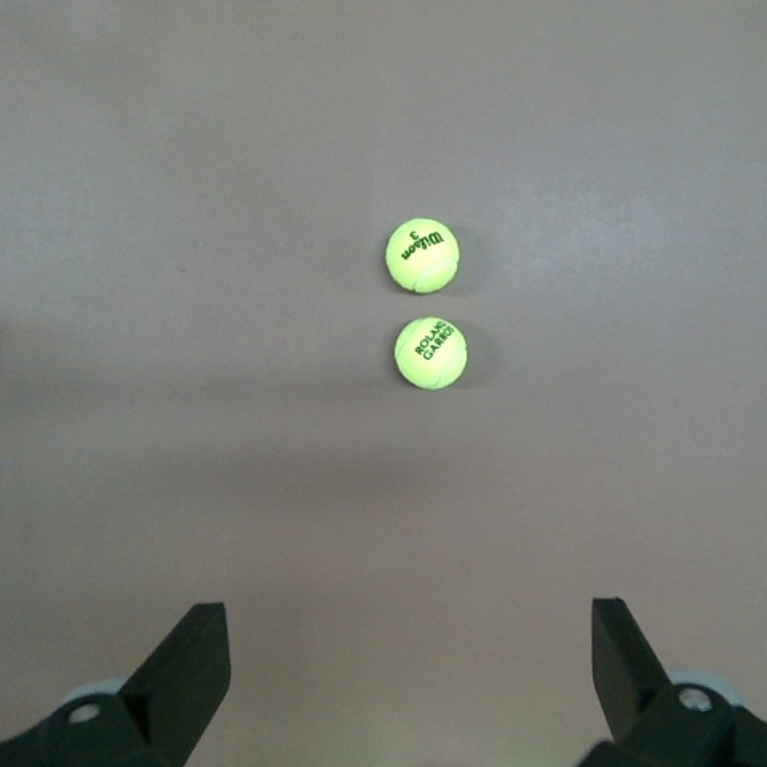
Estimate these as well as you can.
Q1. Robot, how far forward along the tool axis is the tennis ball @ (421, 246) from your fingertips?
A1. 41.4 centimetres

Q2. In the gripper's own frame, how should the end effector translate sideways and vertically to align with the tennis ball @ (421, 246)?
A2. left by 1.3 centimetres and up by 13.8 centimetres

